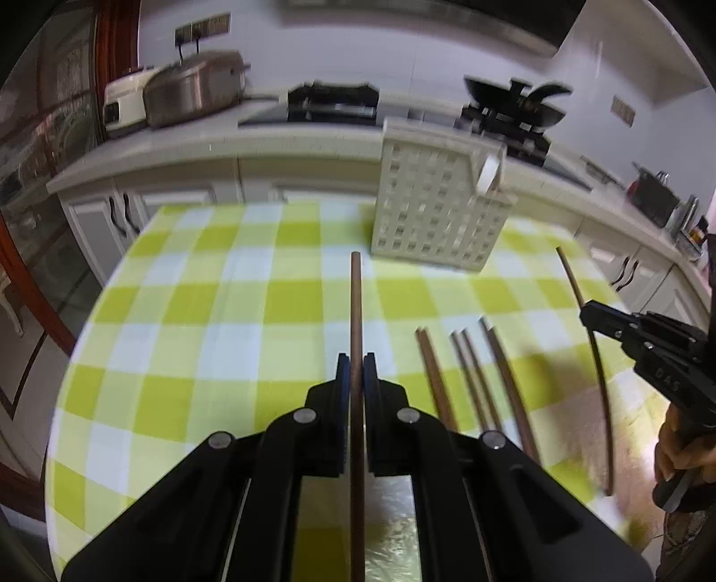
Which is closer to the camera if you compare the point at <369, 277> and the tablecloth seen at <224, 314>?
the tablecloth seen at <224, 314>

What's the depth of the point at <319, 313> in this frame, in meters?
around 0.259 meters

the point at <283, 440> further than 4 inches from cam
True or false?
false

